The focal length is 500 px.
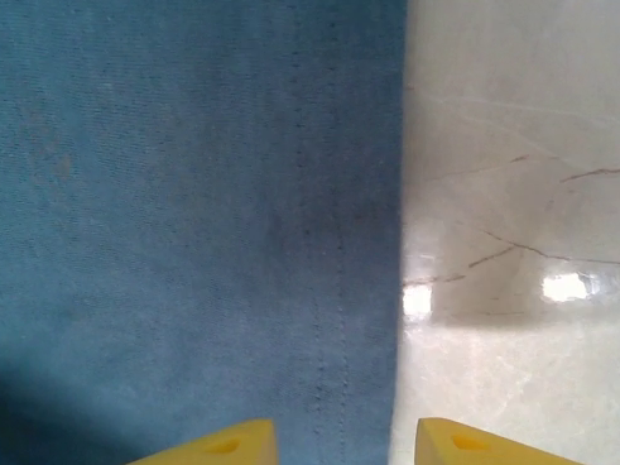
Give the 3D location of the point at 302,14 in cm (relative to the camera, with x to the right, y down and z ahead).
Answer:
(-0.1, -3.8, 8.8)

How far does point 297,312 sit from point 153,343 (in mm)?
41

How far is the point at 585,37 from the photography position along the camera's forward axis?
77mm

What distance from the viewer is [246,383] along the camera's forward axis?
124 mm

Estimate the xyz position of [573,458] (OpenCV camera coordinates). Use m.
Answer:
(0.063, 0.054, 0.112)

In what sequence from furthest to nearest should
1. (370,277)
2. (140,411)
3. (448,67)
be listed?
1. (140,411)
2. (370,277)
3. (448,67)

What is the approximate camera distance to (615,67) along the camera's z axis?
7.8 cm

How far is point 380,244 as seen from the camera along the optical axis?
10.2 centimetres

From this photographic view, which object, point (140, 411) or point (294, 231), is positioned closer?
point (294, 231)

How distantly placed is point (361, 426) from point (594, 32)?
0.098m

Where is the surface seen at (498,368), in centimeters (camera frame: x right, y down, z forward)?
(4.2, 3.0, 10.7)

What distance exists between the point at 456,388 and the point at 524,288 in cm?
3.1

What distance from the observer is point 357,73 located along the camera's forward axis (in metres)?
0.090

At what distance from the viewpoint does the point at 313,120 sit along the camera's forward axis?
0.312 feet

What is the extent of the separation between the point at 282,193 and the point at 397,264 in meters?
0.028

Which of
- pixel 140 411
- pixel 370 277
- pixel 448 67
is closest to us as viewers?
pixel 448 67

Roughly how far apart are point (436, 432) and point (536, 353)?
38 millimetres

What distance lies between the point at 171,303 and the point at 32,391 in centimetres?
5.7

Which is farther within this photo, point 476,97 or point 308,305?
point 308,305

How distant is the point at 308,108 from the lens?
9.5 cm

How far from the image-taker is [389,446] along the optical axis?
126 millimetres

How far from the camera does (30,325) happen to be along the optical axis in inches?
5.21
